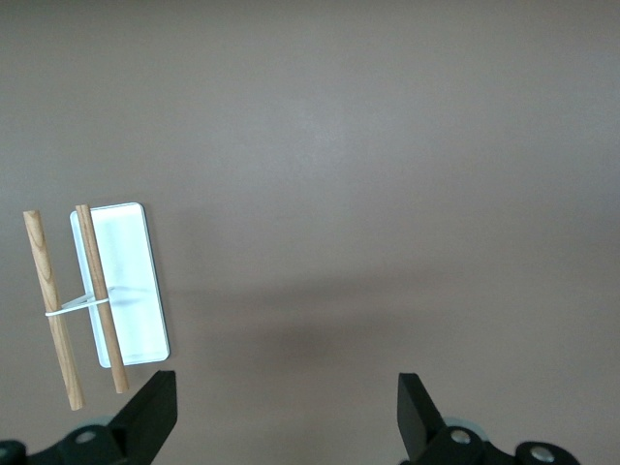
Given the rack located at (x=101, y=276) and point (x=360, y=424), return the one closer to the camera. rack located at (x=101, y=276)
